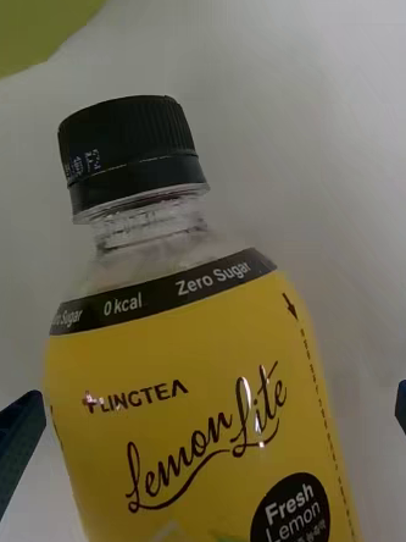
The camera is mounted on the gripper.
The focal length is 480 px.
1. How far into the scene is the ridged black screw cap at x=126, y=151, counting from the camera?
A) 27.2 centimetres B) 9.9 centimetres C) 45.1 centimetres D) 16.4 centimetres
B
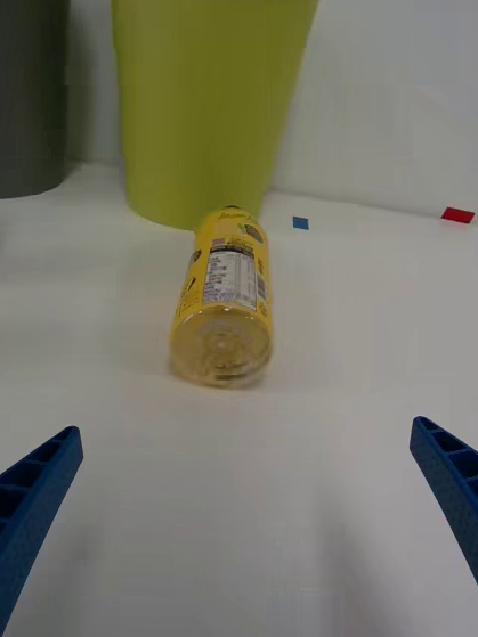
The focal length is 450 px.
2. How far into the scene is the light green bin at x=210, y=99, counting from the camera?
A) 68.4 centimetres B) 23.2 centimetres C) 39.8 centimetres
C
